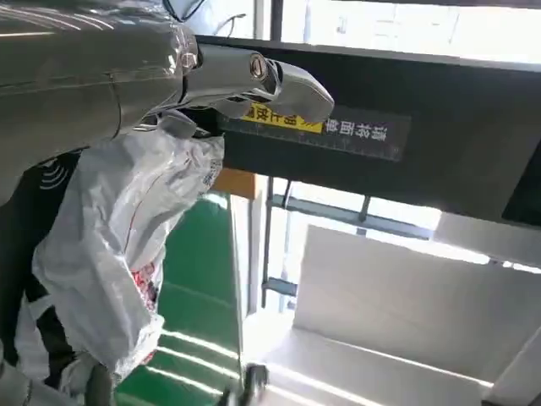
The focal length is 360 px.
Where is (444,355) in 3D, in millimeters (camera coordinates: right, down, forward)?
(1211, 1073, 2614)

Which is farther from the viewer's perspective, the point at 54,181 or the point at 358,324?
the point at 358,324

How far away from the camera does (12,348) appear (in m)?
0.288

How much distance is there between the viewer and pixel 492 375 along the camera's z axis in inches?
99.90

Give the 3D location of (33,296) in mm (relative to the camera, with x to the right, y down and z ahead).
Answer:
(-199, 78, 286)

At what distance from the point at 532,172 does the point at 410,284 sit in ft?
7.805

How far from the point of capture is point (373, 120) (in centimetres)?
35.5

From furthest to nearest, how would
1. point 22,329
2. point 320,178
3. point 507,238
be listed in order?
point 507,238 → point 320,178 → point 22,329

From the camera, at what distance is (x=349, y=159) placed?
37.9 cm

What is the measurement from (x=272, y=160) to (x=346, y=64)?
12.5 centimetres

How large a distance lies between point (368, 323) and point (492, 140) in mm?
2657

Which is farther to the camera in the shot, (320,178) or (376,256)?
(376,256)

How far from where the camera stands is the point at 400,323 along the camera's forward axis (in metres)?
2.652

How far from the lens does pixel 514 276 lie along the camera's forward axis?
2.268m

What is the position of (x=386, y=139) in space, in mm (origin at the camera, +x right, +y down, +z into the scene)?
(111, -61, 358)

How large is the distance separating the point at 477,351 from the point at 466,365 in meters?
0.149

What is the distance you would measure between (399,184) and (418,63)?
11.4 centimetres

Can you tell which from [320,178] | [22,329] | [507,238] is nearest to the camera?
[22,329]

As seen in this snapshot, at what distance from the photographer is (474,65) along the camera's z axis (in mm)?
311

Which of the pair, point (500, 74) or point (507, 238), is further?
point (507, 238)

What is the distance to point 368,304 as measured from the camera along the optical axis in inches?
106.21

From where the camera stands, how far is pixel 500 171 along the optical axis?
339 millimetres

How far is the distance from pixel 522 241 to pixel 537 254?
0.106 metres
